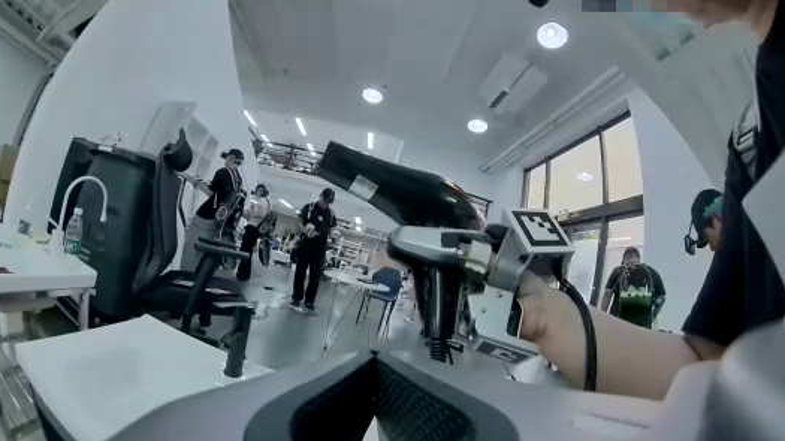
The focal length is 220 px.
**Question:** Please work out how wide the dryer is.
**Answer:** 61 mm.

